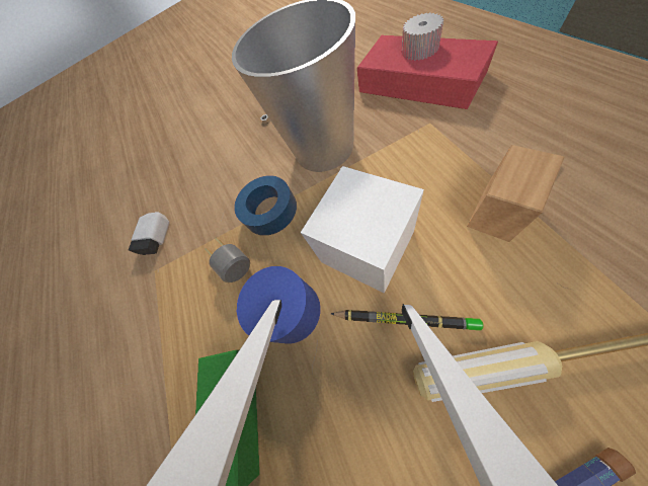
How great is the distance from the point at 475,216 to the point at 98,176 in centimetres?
45.7

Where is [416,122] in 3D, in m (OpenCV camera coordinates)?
(0.094, -0.122, 0.239)

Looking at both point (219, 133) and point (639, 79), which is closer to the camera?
point (639, 79)

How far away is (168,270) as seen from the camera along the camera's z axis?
0.763 feet

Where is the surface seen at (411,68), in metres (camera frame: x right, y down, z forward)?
(0.086, -0.171, 0.232)

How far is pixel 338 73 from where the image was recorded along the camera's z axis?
157mm

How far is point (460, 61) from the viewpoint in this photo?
221 mm

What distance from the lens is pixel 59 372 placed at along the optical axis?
21.4 cm

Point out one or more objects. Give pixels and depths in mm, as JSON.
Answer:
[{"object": "screwdriver", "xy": [519, 363], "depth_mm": 127}, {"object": "cylinder", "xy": [294, 304], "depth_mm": 150}, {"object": "pencil", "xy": [400, 320], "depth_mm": 161}, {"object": "charger", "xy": [229, 262], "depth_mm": 188}, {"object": "cup", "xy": [310, 88], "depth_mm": 155}, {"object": "block", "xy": [363, 226], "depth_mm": 141}]

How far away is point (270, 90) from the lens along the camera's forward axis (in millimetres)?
157

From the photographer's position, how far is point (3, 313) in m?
0.261

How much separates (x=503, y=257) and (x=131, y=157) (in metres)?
0.449

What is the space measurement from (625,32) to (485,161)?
2119 mm

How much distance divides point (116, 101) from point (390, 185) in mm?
528

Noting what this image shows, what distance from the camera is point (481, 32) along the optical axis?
27.3 centimetres

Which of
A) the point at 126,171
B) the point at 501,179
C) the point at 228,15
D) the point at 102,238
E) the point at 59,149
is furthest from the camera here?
the point at 228,15

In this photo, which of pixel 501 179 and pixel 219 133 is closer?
pixel 501 179

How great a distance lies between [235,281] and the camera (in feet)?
0.690
